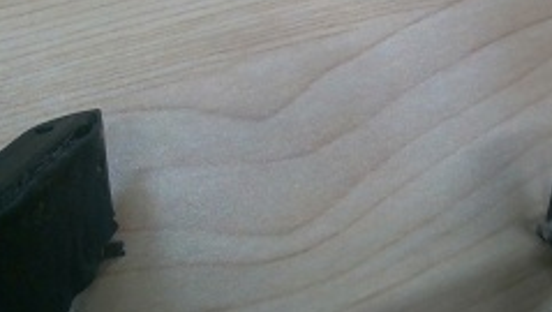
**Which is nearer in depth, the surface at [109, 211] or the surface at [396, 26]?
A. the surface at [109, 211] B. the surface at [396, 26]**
A

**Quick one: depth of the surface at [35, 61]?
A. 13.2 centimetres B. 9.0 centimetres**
A

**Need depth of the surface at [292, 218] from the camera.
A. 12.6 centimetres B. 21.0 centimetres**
A

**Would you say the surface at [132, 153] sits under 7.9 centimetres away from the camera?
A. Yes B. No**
B

